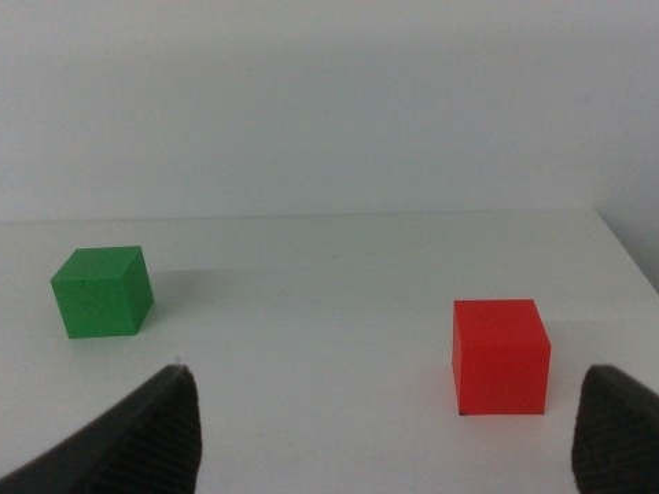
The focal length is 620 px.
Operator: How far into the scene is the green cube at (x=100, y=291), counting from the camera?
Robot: 45.6 centimetres.
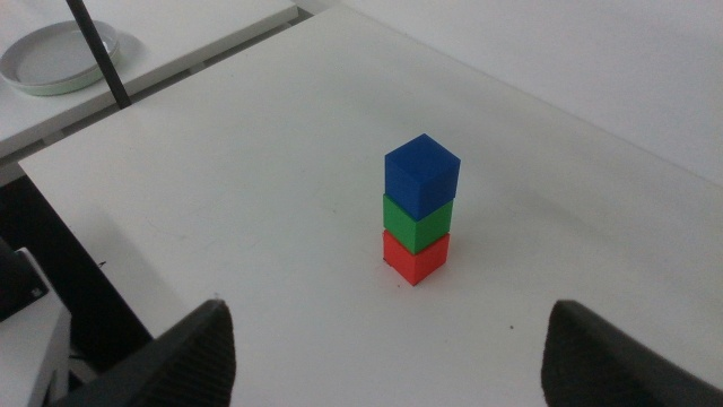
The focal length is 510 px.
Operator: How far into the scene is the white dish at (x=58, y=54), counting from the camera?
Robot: 85.0 centimetres.
